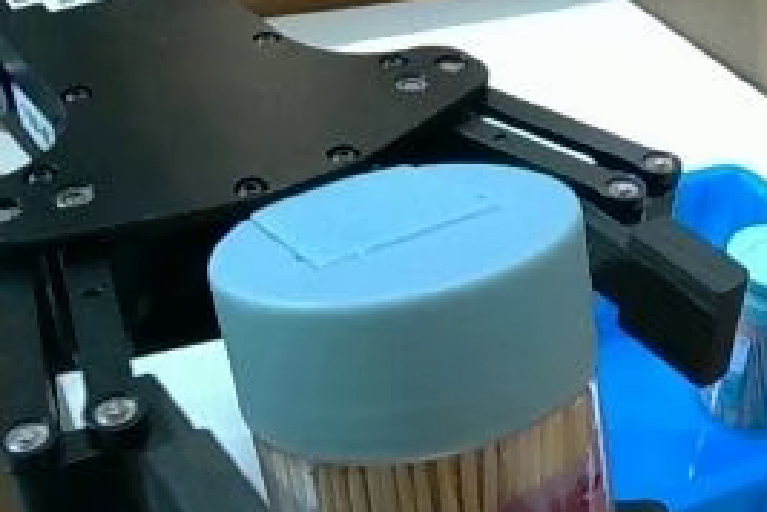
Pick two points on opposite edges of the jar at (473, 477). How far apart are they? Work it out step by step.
True size ≈ 4.1 cm
Edges: (270, 496), (602, 465)
Apparent size = √((602 − 270)² + (496 − 465)²) = 333 px
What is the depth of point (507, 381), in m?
0.126
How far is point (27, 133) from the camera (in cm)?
21.4
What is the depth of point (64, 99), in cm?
18.8
